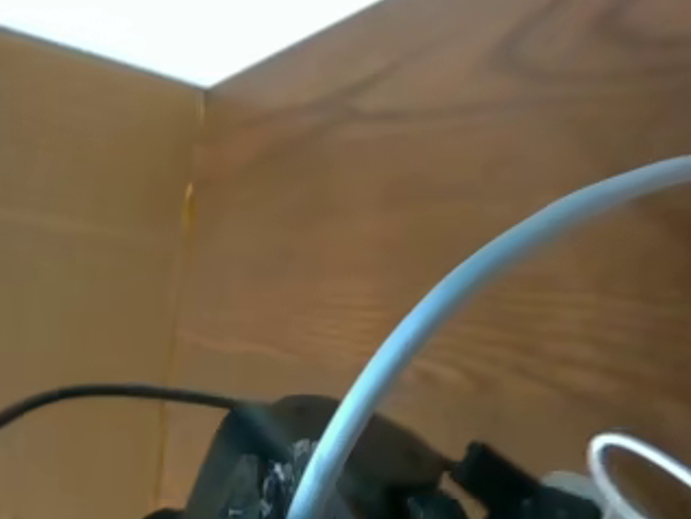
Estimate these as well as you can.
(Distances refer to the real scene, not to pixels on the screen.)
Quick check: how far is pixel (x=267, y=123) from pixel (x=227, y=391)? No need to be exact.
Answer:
32 cm
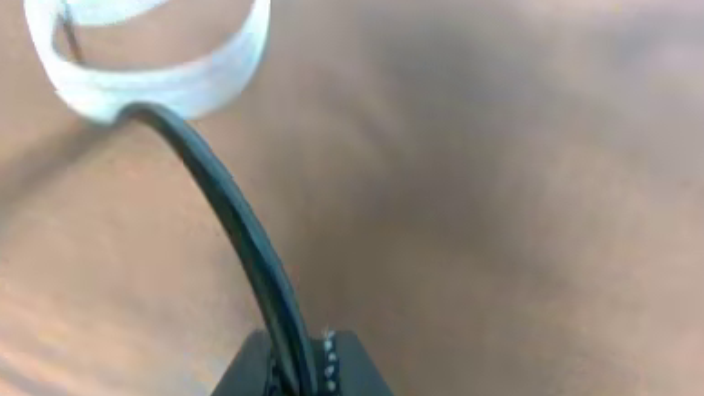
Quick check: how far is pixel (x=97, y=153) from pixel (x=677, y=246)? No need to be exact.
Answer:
21 cm
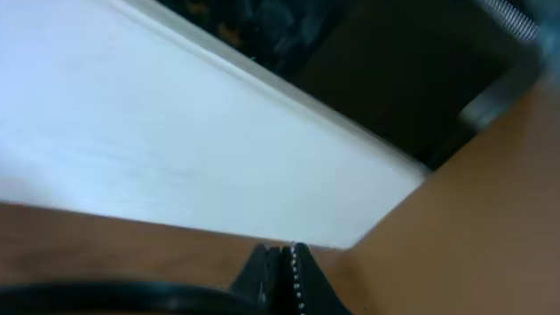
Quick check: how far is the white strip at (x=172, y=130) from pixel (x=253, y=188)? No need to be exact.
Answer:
23 cm
